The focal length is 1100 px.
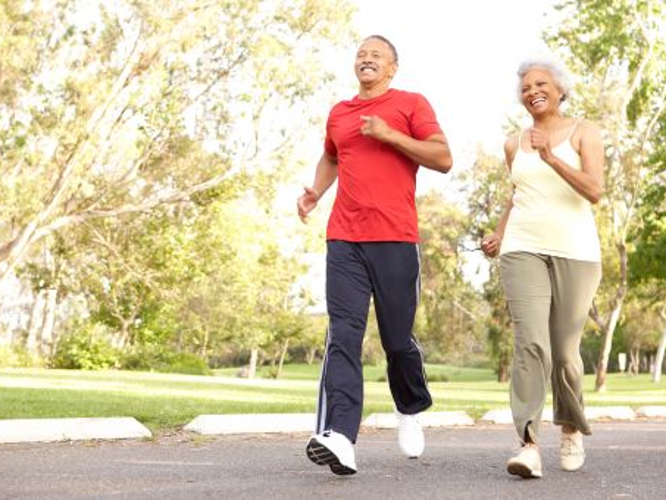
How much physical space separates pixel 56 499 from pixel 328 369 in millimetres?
1656

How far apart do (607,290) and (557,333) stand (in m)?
41.2

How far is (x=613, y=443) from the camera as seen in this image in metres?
8.38

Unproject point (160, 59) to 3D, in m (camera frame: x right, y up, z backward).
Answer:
(-4.33, 4.79, -27.68)

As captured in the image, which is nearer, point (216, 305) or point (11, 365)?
point (11, 365)

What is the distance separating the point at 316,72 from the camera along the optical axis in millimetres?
28606

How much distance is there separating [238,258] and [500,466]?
2853 centimetres

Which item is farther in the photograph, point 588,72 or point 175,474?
point 588,72

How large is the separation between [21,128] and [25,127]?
0.18 m

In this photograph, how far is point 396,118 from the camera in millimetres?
5975

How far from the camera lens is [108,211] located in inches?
1149

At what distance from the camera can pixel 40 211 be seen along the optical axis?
27.5 meters

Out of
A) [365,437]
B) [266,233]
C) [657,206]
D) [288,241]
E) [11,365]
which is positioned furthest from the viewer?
[288,241]

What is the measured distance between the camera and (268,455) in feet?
22.7

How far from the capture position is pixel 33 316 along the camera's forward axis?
1641 inches

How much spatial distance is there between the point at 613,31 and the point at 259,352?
171 ft

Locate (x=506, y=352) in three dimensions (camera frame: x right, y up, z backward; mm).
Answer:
(7926, -4669, -49990)

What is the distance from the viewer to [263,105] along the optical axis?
28881mm

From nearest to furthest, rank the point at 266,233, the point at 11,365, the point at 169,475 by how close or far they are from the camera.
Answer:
the point at 169,475
the point at 11,365
the point at 266,233

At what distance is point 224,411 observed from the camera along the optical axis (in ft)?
33.7

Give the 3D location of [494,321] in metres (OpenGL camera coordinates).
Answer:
(7.29, -3.22, -49.34)

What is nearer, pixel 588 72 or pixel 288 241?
pixel 588 72

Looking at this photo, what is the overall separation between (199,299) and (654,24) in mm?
28466
